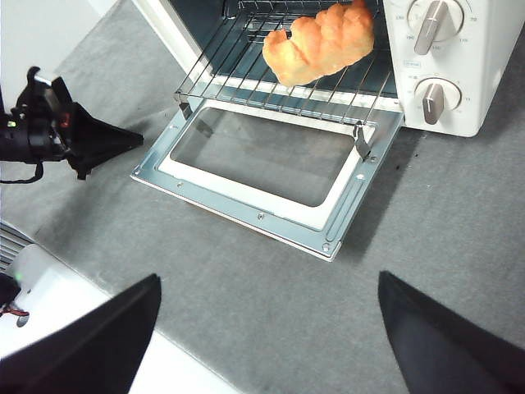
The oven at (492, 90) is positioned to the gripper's right.
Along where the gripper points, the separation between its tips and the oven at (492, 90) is 230 millimetres.
